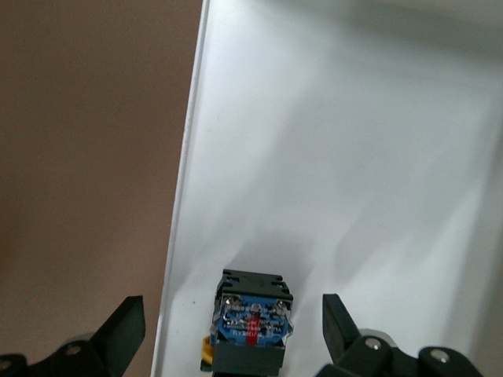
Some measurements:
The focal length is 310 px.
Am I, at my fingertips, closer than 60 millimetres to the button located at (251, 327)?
Yes.
